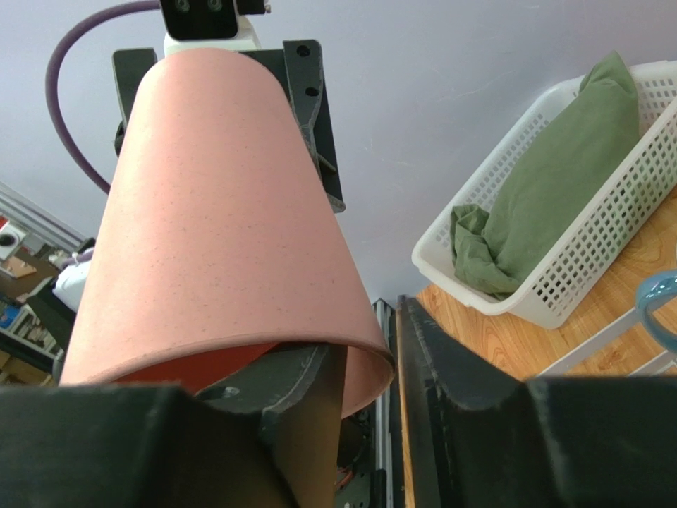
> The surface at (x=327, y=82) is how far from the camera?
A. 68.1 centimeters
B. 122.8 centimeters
A
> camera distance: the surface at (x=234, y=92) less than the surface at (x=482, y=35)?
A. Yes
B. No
A
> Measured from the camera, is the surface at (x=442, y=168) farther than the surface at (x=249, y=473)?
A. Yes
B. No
A
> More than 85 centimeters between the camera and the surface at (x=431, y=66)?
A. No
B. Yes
A
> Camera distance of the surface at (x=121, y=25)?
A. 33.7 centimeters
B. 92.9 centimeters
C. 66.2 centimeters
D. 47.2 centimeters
C
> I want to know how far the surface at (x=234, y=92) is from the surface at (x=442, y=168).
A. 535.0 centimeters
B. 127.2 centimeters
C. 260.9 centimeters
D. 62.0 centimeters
D
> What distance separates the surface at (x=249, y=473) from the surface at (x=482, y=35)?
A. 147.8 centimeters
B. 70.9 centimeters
B
